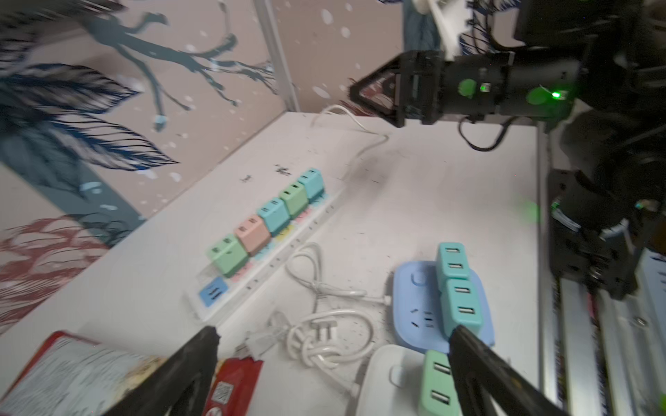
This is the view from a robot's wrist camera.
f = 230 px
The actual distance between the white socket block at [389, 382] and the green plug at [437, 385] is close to 6.3 centimetres.
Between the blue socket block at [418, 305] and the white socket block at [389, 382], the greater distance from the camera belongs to the blue socket block.
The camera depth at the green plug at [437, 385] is 17.7 centimetres.
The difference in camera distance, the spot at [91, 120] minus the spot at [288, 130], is -25.2 centimetres.
